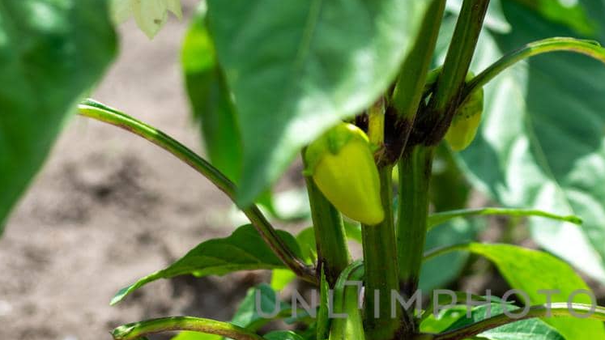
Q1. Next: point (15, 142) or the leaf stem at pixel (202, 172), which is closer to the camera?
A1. Going with point (15, 142).

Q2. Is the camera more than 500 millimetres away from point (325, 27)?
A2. no

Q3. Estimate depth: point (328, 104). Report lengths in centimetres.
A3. The camera is 40.7 centimetres from point (328, 104).

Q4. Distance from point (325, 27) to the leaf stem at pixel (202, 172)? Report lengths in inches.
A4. Looks like 6.3 inches.

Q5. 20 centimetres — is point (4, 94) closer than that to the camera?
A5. no

